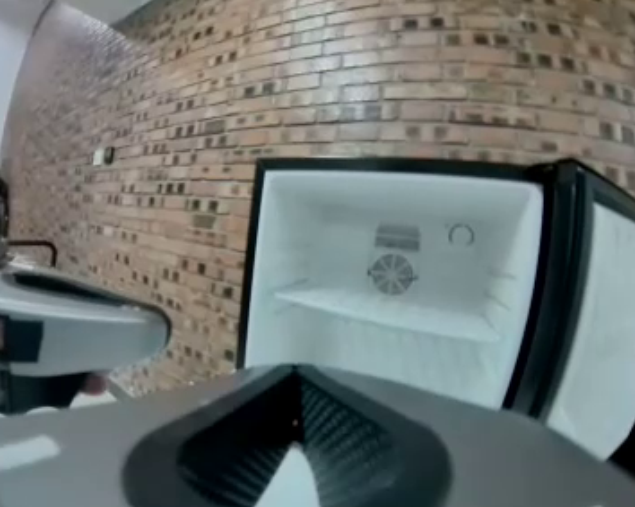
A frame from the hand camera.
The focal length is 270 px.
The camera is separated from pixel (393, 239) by 53.7 cm.
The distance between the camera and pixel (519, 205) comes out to 29.5 cm.
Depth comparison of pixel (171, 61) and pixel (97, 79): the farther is pixel (97, 79).
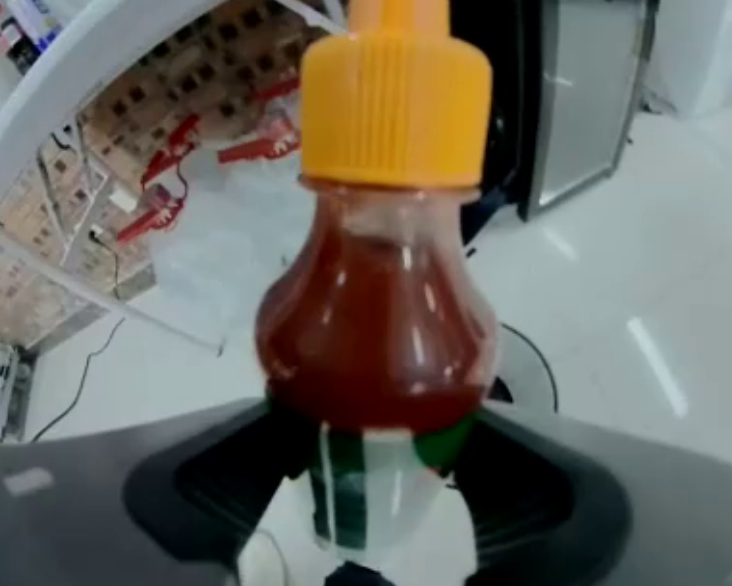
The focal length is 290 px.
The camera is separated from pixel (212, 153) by 59.5 cm.
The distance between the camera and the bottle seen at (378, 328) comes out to 5.2 cm.
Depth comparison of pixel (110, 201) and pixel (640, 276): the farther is pixel (110, 201).
